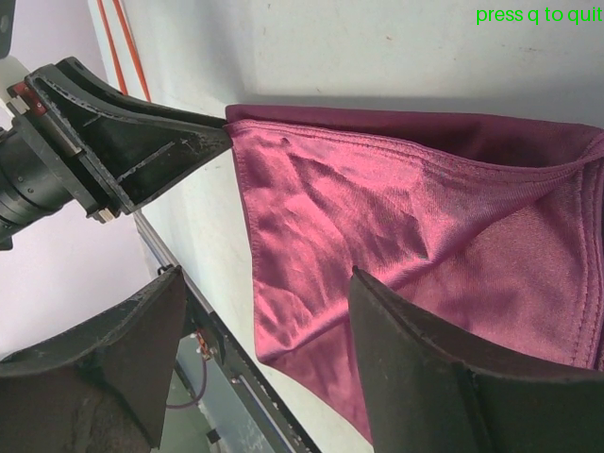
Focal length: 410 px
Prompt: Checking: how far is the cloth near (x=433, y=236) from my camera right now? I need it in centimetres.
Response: 16.9 cm.

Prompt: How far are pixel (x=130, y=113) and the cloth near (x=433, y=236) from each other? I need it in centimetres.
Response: 19.0 cm.

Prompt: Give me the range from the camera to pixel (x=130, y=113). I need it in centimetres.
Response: 24.3 cm.

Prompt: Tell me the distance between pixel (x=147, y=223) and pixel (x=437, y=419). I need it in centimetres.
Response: 77.3 cm.

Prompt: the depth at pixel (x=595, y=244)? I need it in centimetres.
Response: 13.1 cm.

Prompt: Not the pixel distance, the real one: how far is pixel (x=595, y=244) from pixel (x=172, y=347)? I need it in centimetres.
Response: 13.5 cm.

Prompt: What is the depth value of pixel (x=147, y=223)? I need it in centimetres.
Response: 77.3 cm.

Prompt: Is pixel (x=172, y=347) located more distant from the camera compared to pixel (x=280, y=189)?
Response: No.

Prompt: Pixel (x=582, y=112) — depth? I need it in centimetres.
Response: 12.8 cm.

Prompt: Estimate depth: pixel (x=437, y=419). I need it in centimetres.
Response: 7.3 cm.

